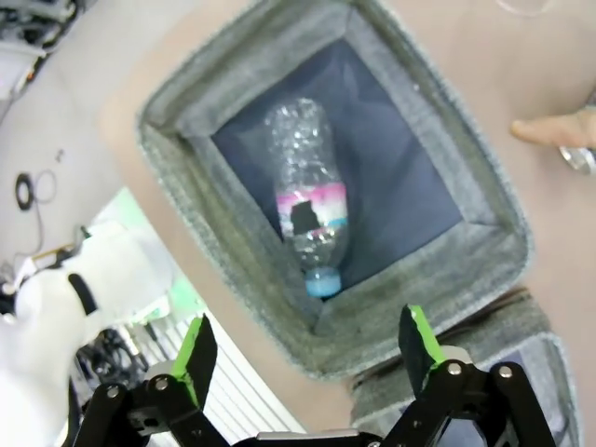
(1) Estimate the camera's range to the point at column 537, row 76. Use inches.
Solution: 9.7 in.
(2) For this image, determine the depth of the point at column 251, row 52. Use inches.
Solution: 10.9 in.
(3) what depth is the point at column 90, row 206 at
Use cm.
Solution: 147.6 cm.
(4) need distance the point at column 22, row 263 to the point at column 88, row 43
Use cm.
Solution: 145.5 cm.
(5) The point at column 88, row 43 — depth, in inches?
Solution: 51.5 in.
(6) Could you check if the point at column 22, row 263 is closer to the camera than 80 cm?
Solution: No.
